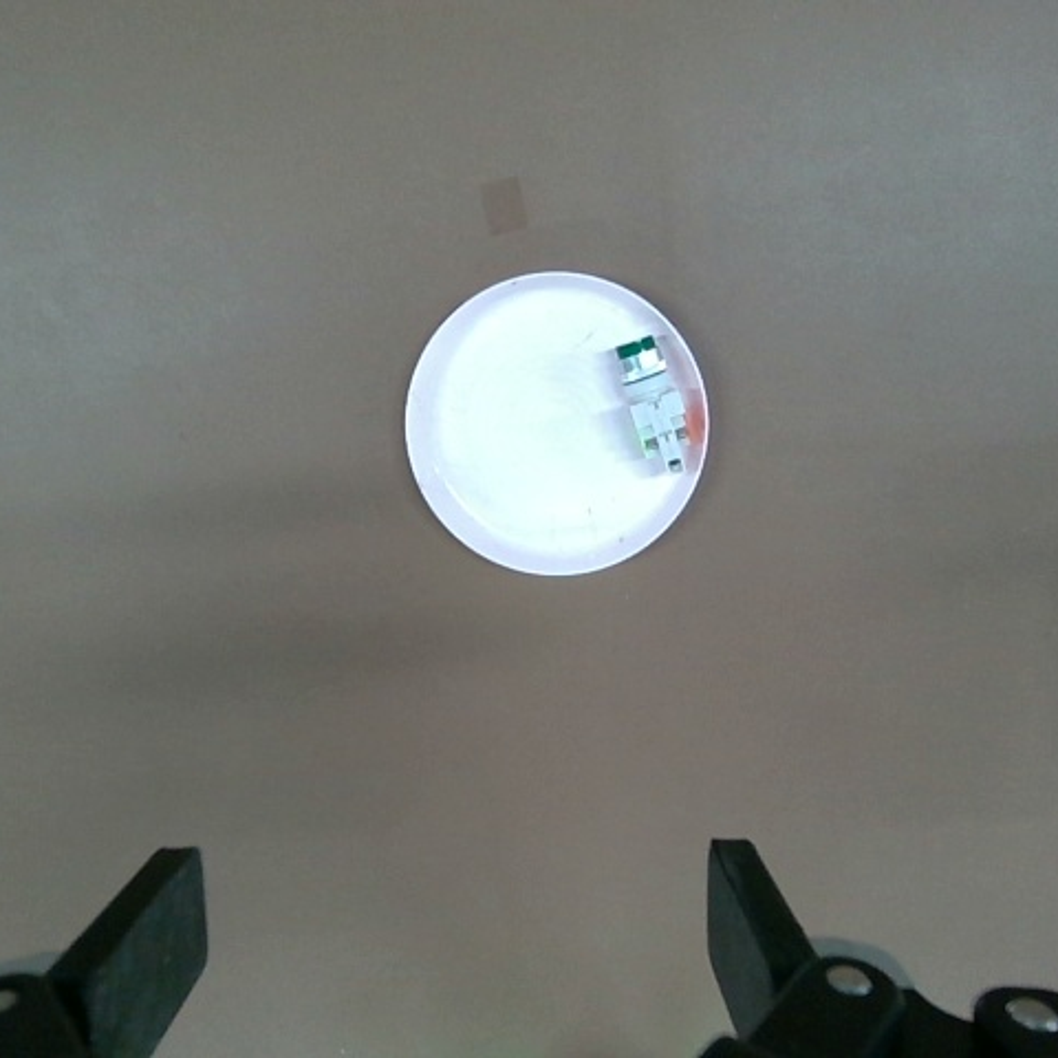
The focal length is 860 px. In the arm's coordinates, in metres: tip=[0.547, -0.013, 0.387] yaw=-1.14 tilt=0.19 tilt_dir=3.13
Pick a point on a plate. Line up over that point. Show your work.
Plate: at (525, 457)
Where the gripper would land: (549, 479)
Offset right in the picture ~ -0.015 m
Offset up in the picture ~ 0.015 m
Picture right, in the arm's axes = (cos(yaw), sin(yaw)) = (cos(-1.14), sin(-1.14)) = (0.418, -0.909)
Picture up, in the arm's axes = (-sin(yaw), cos(yaw)) = (0.909, 0.418)
Move = offset right * picture right + offset up * picture up = -0.015 * (0.418, -0.909) + 0.015 * (0.909, 0.418) = (0.007, 0.020) m
Goal = tip + move = (0.547, -0.013) + (0.007, 0.020) = (0.554, 0.007) m
Distance to move = sqrt(0.007**2 + 0.020**2) = 0.021 m
Lined up to begin with (within 0.02 m)? 0.021 >= 0.02, so no
